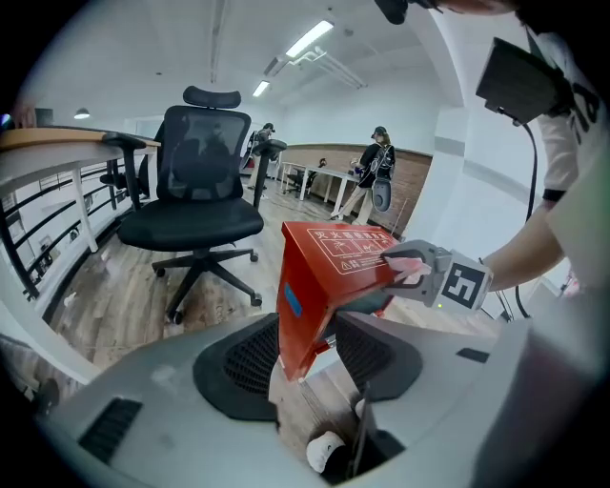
### Please report the distance between the lens and the box at (333,252).
0.26 m

### Please report the distance between the lens and pixel (212,301).
0.63 m

### Please report the distance between the lens and pixel (325,188).
3.52 m

### Please report the distance between the lens and pixel (429,245).
0.22 m

### Please report the distance between the lens and pixel (375,213).
2.52 m

